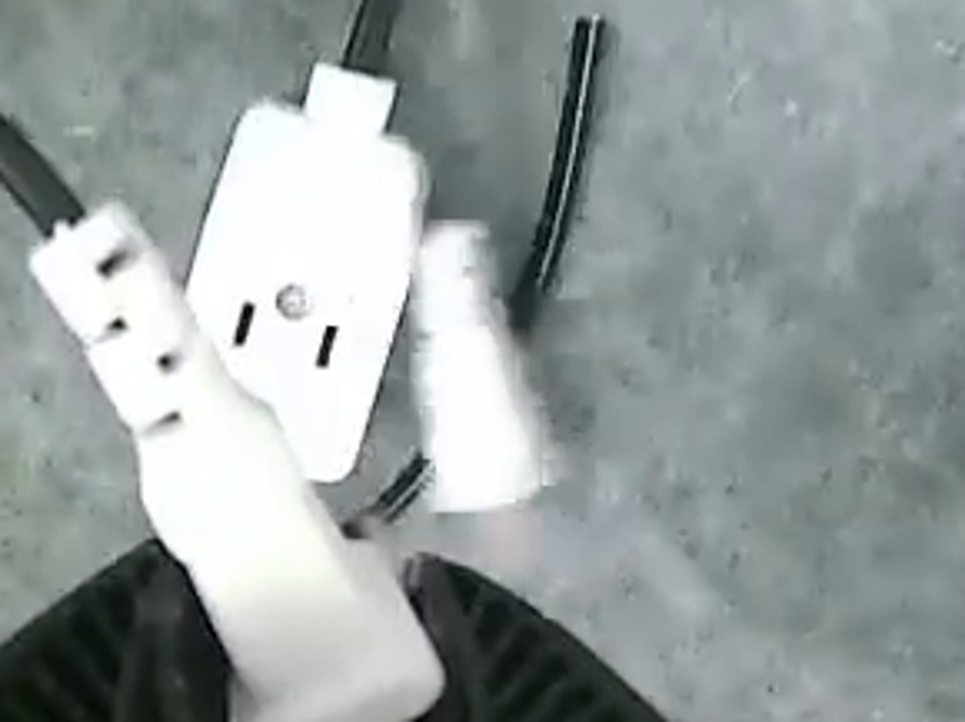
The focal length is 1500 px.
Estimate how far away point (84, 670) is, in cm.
10.8
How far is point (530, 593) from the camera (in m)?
0.24
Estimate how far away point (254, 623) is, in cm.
11.3
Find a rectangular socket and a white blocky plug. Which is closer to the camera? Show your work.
Rectangular socket: at (311, 274), depth ≈ 20.6 cm
White blocky plug: at (221, 487), depth ≈ 11.9 cm
Compare the depths: 11.9 < 20.6
Answer: white blocky plug
